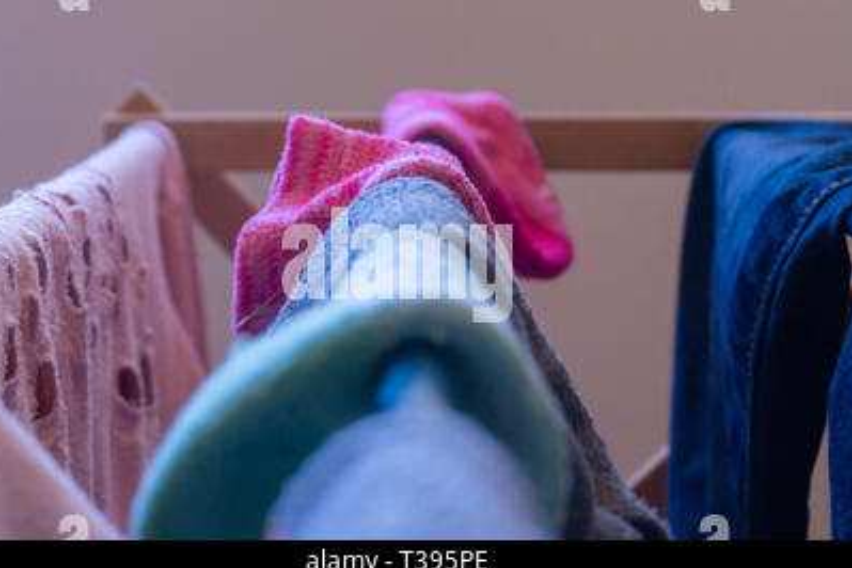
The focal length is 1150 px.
Estimate the camera's range to pixel column 379, row 148. Roughly is fine. 17 inches
Does the camera see pixel column 310, row 402 at a greater distance than the pink garment at column 312, row 201? (Y/N) N
Taking depth into account, what's the distance between pixel column 310, row 402 and the pink garment at column 312, row 201? Roughly is fine. 6 inches
What distance is pixel column 287, row 244 from the camera at? Roughly is fine. 15 inches
Between pixel column 534, row 445 and pixel column 287, row 244, how far is it? Roughly is fine. 7 inches
Depth to pixel column 534, row 445, please. Roughly is fine. 10 inches
